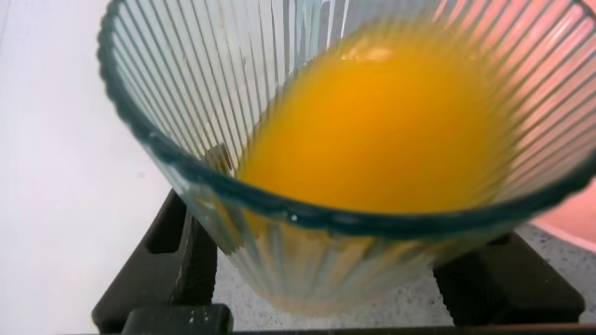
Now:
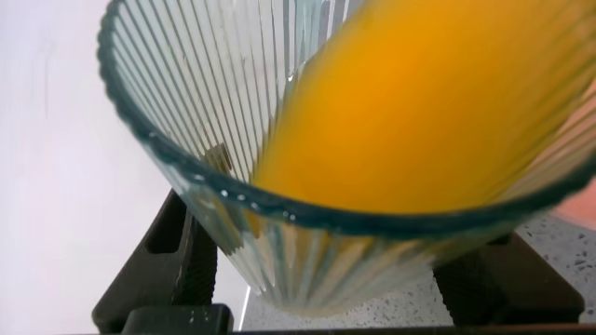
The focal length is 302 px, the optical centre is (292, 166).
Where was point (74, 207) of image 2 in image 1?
[13, 172]
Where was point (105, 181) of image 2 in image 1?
[58, 149]
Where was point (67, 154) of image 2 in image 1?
[16, 110]
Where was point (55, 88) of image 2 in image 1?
[14, 34]
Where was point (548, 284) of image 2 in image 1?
on the gripper
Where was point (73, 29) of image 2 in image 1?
out of view
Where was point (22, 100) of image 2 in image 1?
out of view
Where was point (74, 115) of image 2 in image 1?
[33, 69]
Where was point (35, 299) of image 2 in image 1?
out of view
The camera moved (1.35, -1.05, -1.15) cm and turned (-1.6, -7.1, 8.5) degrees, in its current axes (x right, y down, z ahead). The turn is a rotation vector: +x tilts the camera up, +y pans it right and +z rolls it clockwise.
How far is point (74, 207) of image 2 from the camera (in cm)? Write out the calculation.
Match in image 1: (13, 172)
Lens distortion: small
With the camera's turn undone = (13, 172) rotated by (1.6, 7.1, -8.5) degrees = (79, 198)
Disparity in y = 198 - 207 = -9 px, too small to triangulate
Depth by eye ~ 31.4 cm
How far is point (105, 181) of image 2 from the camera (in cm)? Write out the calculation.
Match in image 1: (58, 149)
Lens distortion: small
With the camera's turn undone = (58, 149) rotated by (1.6, 7.1, -8.5) degrees = (112, 172)
Disparity in y = 172 - 181 = -9 px, too small to triangulate
Depth by eye ~ 32.1 cm
